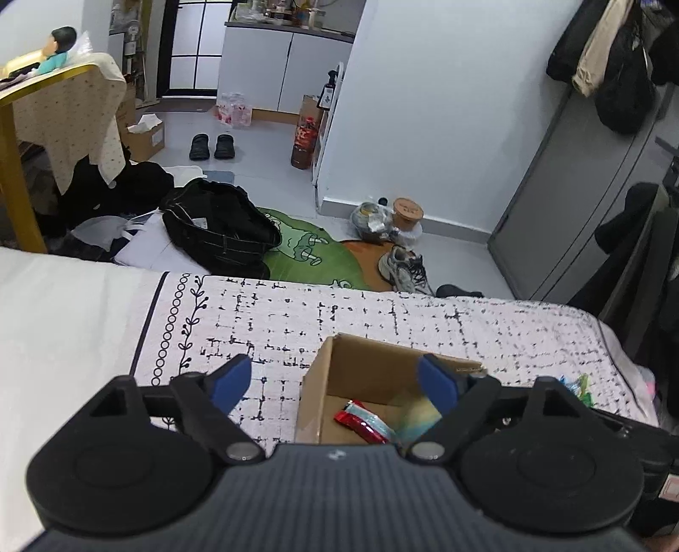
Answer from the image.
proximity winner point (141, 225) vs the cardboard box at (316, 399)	The cardboard box at (316, 399)
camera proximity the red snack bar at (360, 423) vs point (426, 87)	The red snack bar at (360, 423)
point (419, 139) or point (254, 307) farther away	Point (419, 139)
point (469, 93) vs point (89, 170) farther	Point (469, 93)
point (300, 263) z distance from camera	113.5 cm
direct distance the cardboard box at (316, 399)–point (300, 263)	93.7 cm
